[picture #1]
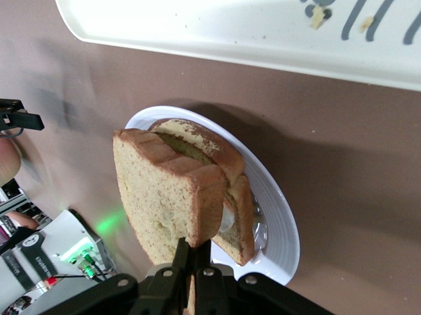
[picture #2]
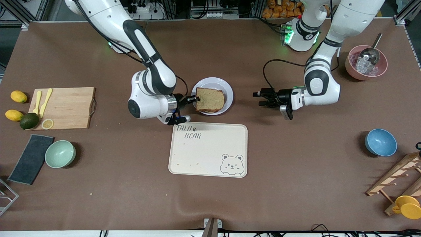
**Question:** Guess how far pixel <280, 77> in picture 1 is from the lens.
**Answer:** 177 mm

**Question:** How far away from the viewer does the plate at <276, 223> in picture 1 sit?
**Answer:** 203 mm

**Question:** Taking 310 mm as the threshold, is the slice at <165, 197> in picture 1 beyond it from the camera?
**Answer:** no

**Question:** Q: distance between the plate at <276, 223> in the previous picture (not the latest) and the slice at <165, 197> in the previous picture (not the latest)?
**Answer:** 95 mm

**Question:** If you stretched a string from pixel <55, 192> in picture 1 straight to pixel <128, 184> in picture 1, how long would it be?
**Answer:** 684 mm

